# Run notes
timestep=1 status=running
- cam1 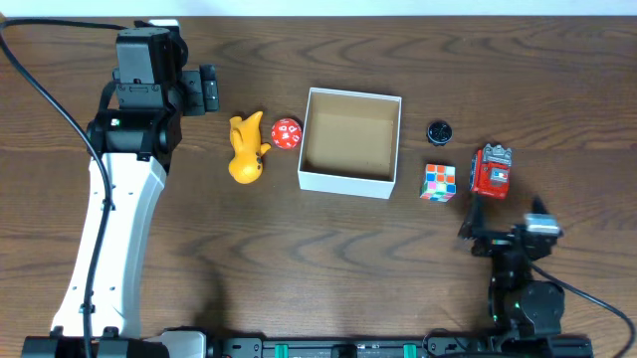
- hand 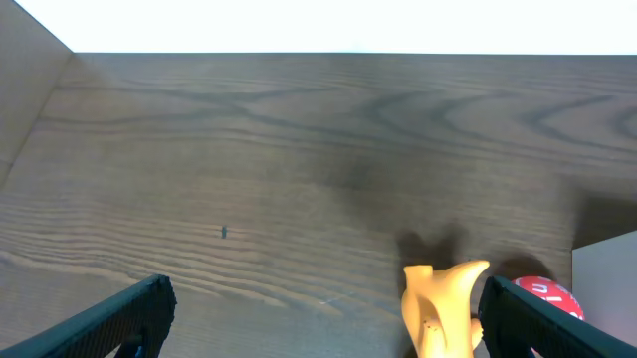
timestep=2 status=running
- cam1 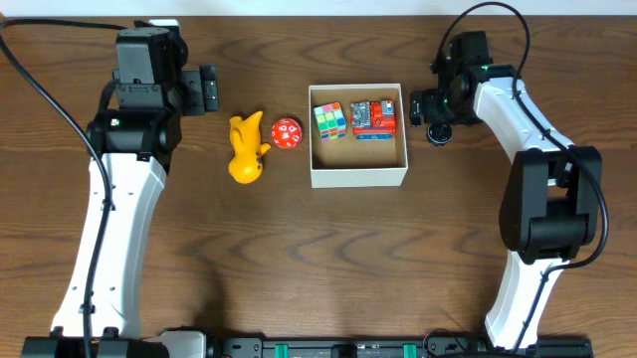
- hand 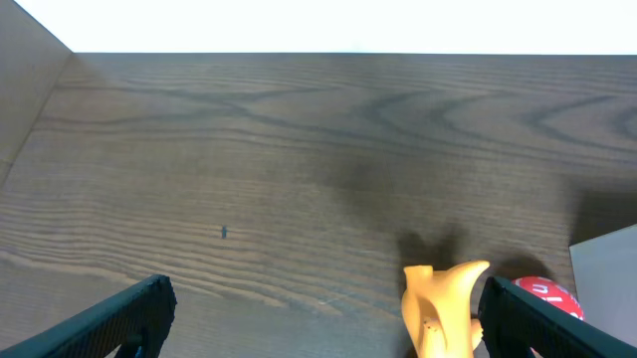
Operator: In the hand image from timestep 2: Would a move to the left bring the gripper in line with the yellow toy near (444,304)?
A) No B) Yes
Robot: A)
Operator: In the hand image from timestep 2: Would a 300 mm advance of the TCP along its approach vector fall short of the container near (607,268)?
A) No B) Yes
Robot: A)
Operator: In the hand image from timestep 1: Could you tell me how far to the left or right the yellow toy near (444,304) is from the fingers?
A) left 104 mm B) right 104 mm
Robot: B)
